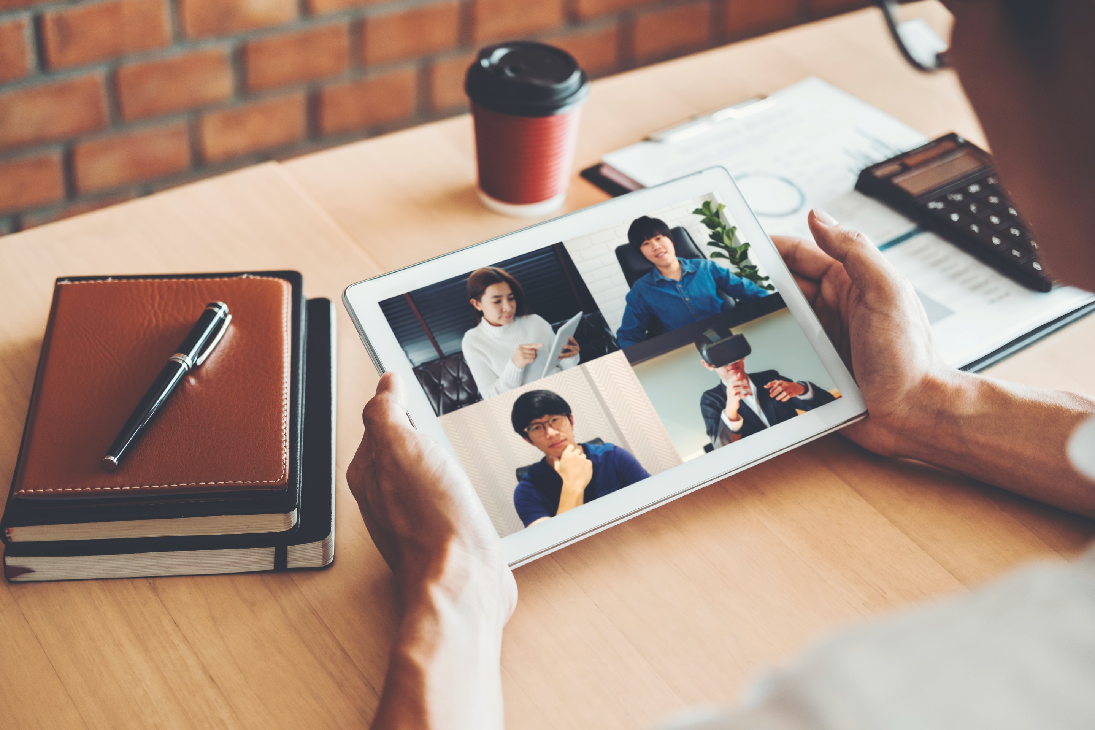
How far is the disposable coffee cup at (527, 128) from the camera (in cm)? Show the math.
Endpoints: (527, 41), (527, 216)
Actual span ≈ 17.2 cm
Span in pixels = 216 − 41 = 175 px
Focal length ≈ 820 px
Distance from the camera = focal length × actual span / span in pixels = 820 × 17.2 / 175 = 80.6 cm
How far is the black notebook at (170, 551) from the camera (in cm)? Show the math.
Endpoints: (4, 549), (334, 549)
Actual span ≈ 22.5 cm
Span in pixels = 334 − 4 = 330 px
Distance from the camera = focal length × actual span / span in pixels = 820 × 22.5 / 330 = 55.9 cm
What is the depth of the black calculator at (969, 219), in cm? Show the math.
Endpoints: (859, 173), (1054, 284)
Actual span ≈ 23.8 cm
Span in pixels = √((1054 − 859)² + (284 − 173)²) = 224 px
Distance from the camera = focal length × actual span / span in pixels = 820 × 23.8 / 224 = 87.1 cm
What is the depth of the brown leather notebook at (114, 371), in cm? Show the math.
Endpoints: (31, 396), (290, 396)
Actual span ≈ 18.5 cm
Span in pixels = 290 − 31 = 259 px
Distance from the camera = focal length × actual span / span in pixels = 820 × 18.5 / 259 = 58.6 cm
